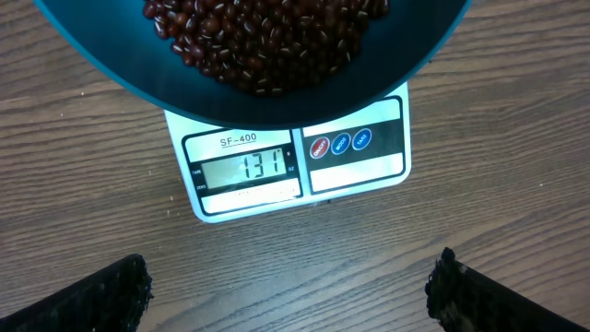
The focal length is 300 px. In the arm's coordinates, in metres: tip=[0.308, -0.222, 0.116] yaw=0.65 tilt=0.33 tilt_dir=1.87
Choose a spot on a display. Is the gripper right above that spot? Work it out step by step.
Display: at (245, 168)
Going straight down, the gripper lands at: (276, 192)
Gap right in the picture ≈ -0.019 m
Gap up in the picture ≈ 0.017 m
Picture right, in the arm's axes = (cos(yaw), sin(yaw)) = (cos(0.65), sin(0.65)) = (0.796, 0.605)
Picture up, in the arm's axes = (-sin(yaw), cos(yaw)) = (-0.605, 0.796)
Move = gap right × picture right + gap up × picture up = -0.019 × (0.796, 0.605) + 0.017 × (-0.605, 0.796) = (-0.025, 0.002) m
Goal = tip + move = (0.308, -0.222) + (-0.025, 0.002) = (0.283, -0.220) m
Length of the move = √((-0.025)² + 0.002²) = 0.025 m
Lined up (within 0.02 m)? 0.025 ≥ 0.02, so no
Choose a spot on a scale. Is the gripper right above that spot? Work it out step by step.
Scale: at (355, 175)
Going straight down, the gripper lands at: (276, 192)
Gap right in the picture ≈ 0.054 m
Gap up in the picture ≈ 0.012 m
Picture right, in the arm's axes = (cos(yaw), sin(yaw)) = (cos(0.65), sin(0.65)) = (0.796, 0.605)
Picture up, in the arm's axes = (-sin(yaw), cos(yaw)) = (-0.605, 0.796)
Move = gap right × picture right + gap up × picture up = 0.054 × (0.796, 0.605) + 0.012 × (-0.605, 0.796) = (0.036, 0.042) m
Goal = tip + move = (0.308, -0.222) + (0.036, 0.042) = (0.344, -0.180) m
Length of the move = √(0.036² + 0.042²) = 0.055 m
Lined up (within 0.02 m)? 0.055 ≥ 0.02, so no
